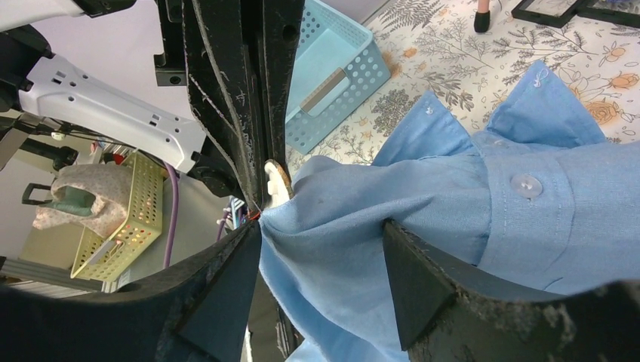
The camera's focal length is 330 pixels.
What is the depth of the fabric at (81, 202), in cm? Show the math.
True span ≈ 13.3 cm
Endpoints: (79, 223), (87, 164)
Span in the image = √((87 - 79)² + (223 - 164)²) = 60 px
Depth = focal length × true span / span in the image = 330 × 13.3 / 60 = 73.2 cm
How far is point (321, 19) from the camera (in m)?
0.666
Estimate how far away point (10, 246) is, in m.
1.816
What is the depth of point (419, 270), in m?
0.092
